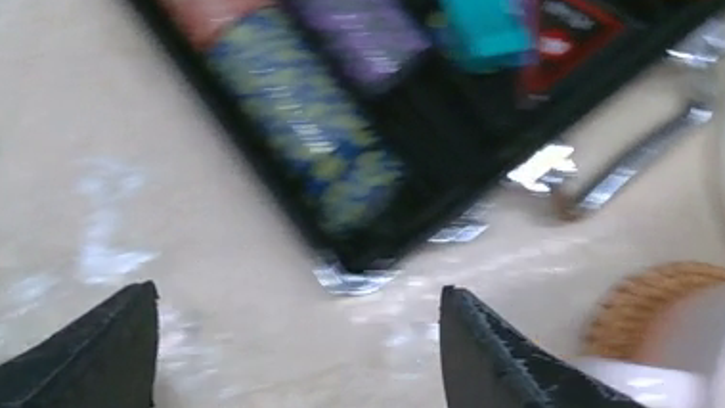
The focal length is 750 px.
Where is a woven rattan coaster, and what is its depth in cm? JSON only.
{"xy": [628, 309], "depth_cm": 33.9}
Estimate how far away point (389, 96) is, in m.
0.345
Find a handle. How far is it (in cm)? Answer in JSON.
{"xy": [659, 389], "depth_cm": 25.3}
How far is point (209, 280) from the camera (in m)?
0.338
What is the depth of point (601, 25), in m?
0.351
